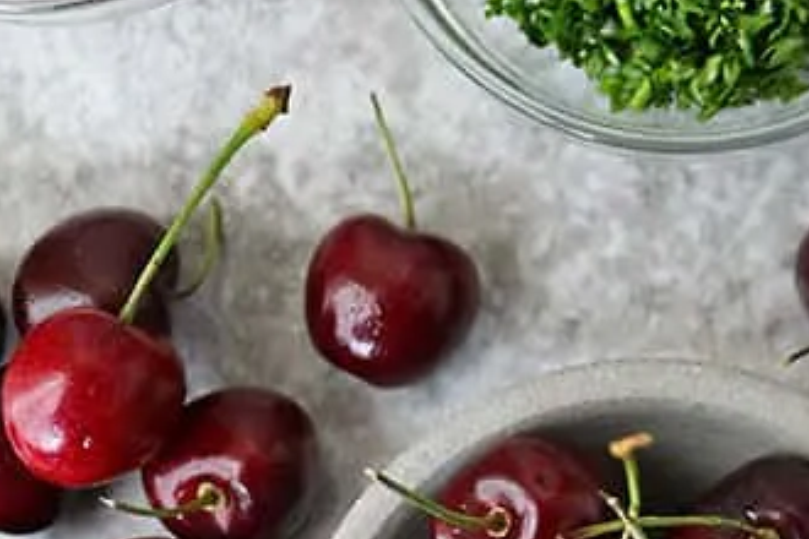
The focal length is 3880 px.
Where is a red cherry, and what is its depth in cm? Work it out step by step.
Pixel: (111, 363)
Edges: (42, 476), (273, 89)
Apparent size = sqrt((273 - 42)^2 + (476 - 89)^2) = 451 px
True size: about 6.7 cm
Distance = focal length * true size / apparent size = 3880 * 6.7 / 451 = 57.6 cm
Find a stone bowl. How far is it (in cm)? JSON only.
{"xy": [675, 469], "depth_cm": 57.2}
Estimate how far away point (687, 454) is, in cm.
56.8
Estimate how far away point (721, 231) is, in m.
0.612
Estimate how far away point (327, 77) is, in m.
0.614
